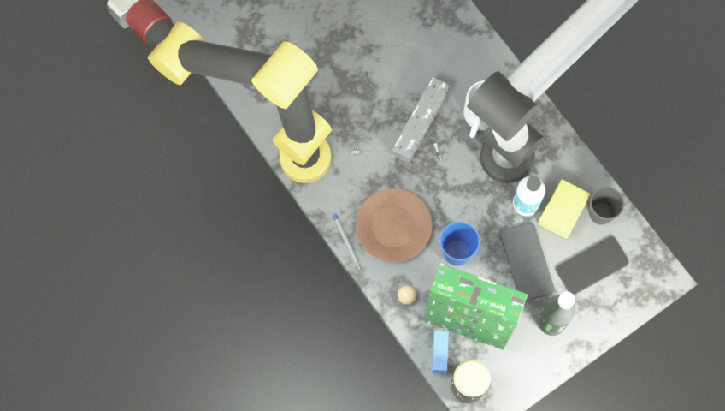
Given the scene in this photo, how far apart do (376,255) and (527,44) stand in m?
1.317

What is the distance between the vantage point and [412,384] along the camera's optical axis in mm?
3815

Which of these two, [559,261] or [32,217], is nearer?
[559,261]

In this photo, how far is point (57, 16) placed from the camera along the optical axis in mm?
4111

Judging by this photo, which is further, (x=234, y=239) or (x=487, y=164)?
(x=234, y=239)

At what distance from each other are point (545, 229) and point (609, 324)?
243 mm

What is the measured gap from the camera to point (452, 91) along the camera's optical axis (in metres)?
3.100

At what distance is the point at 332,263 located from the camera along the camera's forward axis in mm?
3907

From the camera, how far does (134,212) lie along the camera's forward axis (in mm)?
3950

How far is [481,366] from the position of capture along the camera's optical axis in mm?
2824

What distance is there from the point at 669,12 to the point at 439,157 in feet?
4.475

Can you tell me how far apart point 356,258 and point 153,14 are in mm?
668

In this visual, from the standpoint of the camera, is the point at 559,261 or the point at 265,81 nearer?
the point at 265,81

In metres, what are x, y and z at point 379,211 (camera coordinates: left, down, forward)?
(-0.036, 0.012, 3.022)

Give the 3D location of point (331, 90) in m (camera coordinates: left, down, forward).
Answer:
(0.069, -0.255, 3.102)

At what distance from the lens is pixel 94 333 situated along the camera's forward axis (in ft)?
12.655

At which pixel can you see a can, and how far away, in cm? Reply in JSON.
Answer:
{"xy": [470, 381], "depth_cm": 281.6}

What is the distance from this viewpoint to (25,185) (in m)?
3.973
